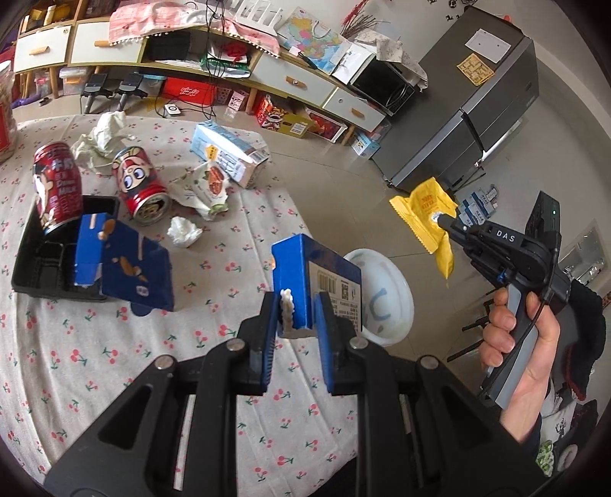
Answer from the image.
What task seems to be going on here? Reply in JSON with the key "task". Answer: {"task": "clearing trash off a table"}
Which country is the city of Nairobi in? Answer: Nairobi is in Kenya.
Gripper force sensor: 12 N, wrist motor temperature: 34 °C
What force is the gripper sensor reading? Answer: The gripper force sensor reads 12 N.
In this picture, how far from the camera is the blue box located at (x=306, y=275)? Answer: Looks like 0.124 metres.
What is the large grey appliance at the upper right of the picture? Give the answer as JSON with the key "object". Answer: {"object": "refrigerator"}
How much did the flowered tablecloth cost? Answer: Can't tell from the photo.
